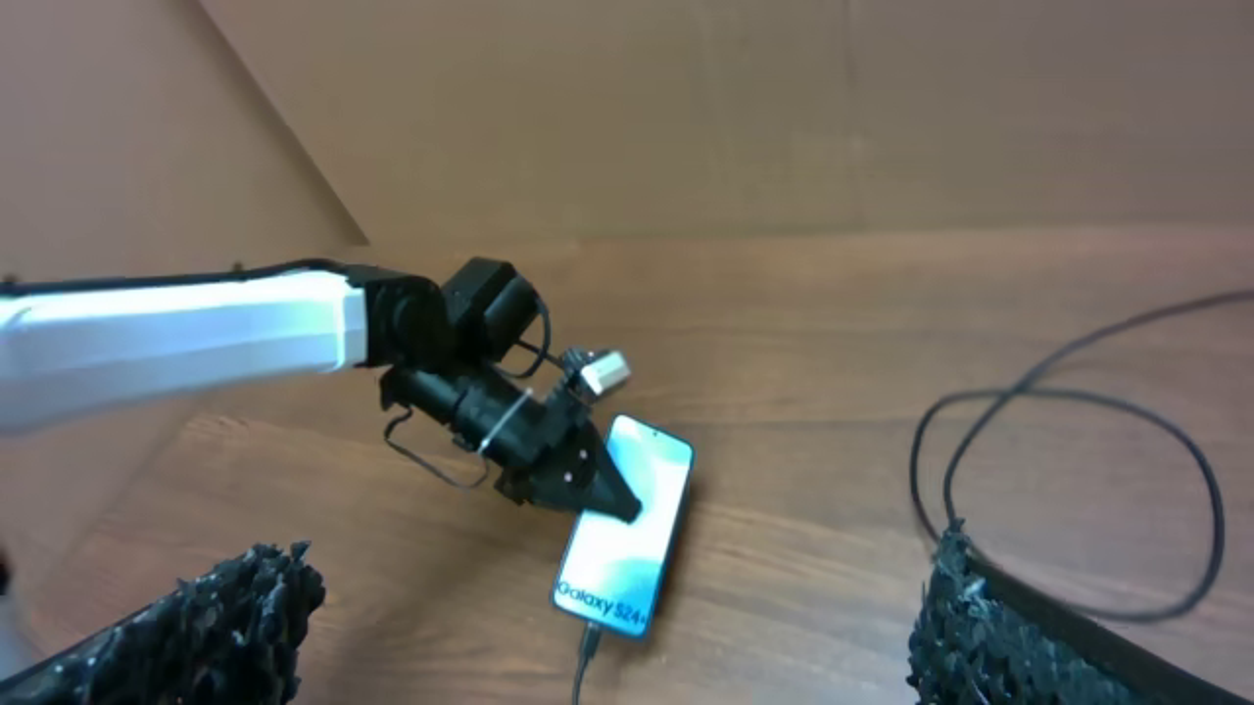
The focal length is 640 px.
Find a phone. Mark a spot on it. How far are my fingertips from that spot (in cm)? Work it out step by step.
Where the fingertips would meet: pixel (620, 583), depth ≈ 9.5 cm
Phone: pixel (608, 586), depth ≈ 45.4 cm
Ahead = object depth - fingertip depth = 45.4 - 9.5 = 35.9 cm
Right of the fingertips ≈ -0.9 cm
Down from the fingertips ≈ 13.5 cm
Straight-line distance = √(ahead² + right² + down²) = √(35.9² + (-0.9)² + 13.5²) = 38.4 cm
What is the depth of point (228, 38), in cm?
87.9
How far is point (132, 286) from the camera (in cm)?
32.2
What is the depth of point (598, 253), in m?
0.869
